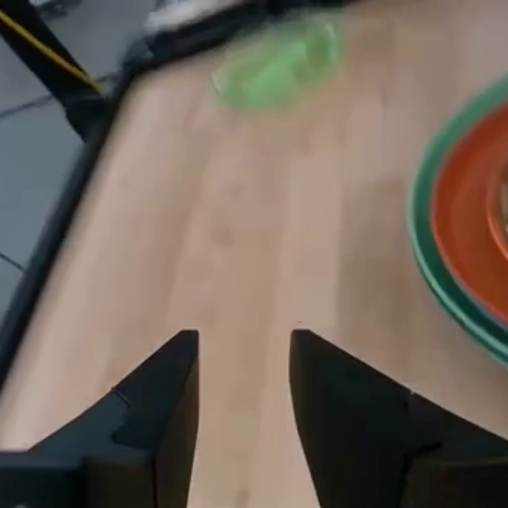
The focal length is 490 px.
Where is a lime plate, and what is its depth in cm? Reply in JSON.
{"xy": [277, 67], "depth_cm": 51.2}
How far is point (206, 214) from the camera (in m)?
0.436
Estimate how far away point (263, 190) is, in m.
0.418
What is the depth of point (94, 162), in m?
0.579
